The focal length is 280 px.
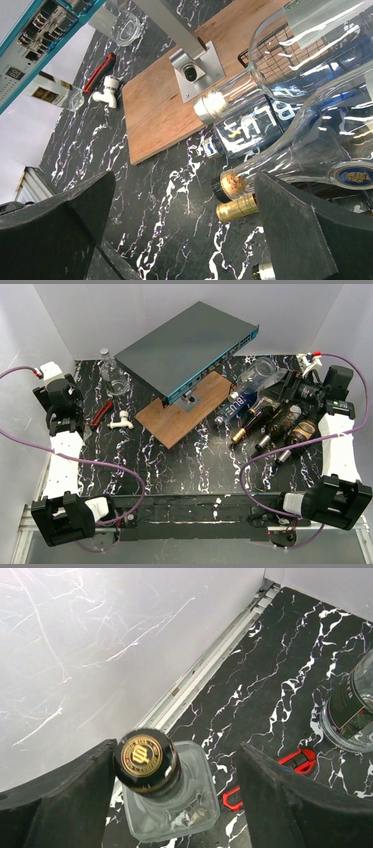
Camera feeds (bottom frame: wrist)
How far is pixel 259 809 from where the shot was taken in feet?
0.35

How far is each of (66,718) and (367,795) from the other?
0.39 meters

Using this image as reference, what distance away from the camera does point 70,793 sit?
0.282ft

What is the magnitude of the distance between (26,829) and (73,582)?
8.62 inches

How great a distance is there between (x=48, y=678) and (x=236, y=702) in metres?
0.28

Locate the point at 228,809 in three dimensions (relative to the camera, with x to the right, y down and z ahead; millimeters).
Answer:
(56, 133, 363)

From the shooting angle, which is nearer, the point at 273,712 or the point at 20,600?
the point at 20,600

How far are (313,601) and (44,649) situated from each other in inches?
18.68

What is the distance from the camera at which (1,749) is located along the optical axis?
0.845ft

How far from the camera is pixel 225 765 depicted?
0.40m

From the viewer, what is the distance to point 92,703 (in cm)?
33.4

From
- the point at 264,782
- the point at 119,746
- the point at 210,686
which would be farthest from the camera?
the point at 210,686

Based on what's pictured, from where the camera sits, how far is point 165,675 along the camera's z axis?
447 millimetres

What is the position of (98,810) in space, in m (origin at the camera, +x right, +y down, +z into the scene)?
(-0.037, 0.044, 0.117)

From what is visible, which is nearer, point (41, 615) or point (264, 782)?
point (264, 782)

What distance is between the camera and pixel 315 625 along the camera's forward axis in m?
0.49

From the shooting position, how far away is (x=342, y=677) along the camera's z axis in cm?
44.6

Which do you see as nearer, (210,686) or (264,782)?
(264,782)

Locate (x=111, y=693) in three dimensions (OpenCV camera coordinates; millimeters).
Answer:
(-96, -18, 356)

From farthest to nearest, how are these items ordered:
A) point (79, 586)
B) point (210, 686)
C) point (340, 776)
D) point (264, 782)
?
point (210, 686) → point (340, 776) → point (79, 586) → point (264, 782)

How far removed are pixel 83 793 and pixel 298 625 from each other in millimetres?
494

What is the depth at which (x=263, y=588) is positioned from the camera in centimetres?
55.4

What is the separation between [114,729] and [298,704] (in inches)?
11.05
